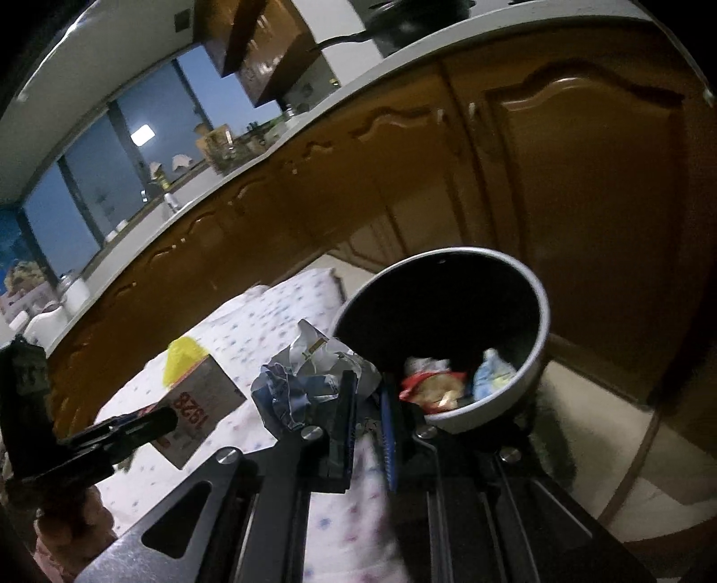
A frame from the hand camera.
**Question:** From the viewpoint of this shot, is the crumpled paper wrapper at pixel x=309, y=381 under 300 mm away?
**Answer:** yes

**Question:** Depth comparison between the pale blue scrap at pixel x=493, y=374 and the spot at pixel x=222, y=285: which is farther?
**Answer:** the spot at pixel x=222, y=285

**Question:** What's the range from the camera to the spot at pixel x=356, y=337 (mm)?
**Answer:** 295 mm

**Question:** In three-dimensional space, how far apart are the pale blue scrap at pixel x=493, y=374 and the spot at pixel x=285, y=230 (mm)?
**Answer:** 1582 mm

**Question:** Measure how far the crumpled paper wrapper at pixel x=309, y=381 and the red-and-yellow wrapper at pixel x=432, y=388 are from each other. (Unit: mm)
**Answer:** 171 mm

